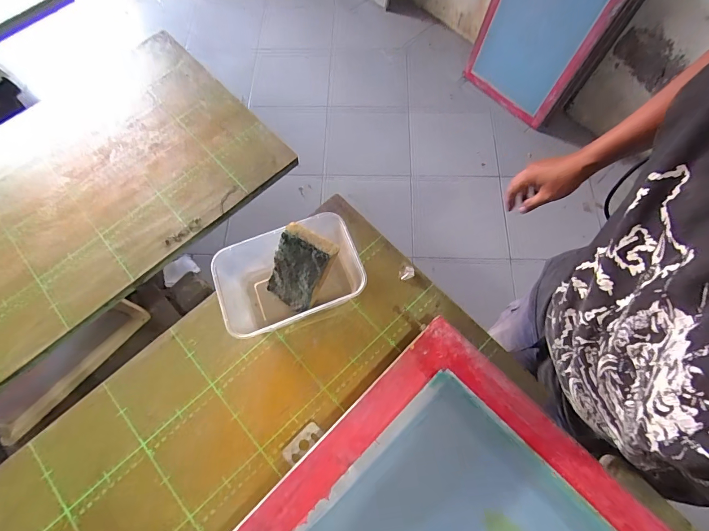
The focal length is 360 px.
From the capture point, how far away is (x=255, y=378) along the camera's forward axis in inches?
18.03

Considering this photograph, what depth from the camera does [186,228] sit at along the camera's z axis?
20.77 inches

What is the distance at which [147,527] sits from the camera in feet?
1.327

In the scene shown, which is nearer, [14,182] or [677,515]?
[677,515]

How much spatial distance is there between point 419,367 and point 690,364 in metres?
0.252

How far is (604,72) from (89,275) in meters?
1.769

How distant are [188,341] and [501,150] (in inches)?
64.56

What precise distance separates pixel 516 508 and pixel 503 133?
5.425ft

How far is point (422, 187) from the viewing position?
5.591ft

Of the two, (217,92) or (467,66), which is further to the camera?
(467,66)

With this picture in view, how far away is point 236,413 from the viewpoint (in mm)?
443

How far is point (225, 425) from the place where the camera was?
1.440 ft

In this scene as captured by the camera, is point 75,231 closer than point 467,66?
Yes

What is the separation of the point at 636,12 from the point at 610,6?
0.125 m

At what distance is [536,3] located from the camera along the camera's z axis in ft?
4.743

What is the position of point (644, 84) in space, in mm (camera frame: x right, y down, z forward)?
(1082, -678, 1336)

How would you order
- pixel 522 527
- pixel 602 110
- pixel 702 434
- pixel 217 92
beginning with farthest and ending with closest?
pixel 602 110 → pixel 217 92 → pixel 522 527 → pixel 702 434

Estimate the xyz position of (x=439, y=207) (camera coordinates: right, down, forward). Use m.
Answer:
(0.445, -0.303, 1.865)

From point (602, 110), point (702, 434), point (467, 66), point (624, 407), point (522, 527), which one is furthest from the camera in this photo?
point (467, 66)

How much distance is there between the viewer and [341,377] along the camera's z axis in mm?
458

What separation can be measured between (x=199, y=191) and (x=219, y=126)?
132mm

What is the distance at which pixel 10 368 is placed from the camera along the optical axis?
46.7 cm

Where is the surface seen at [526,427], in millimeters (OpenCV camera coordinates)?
(192, 181, 398)
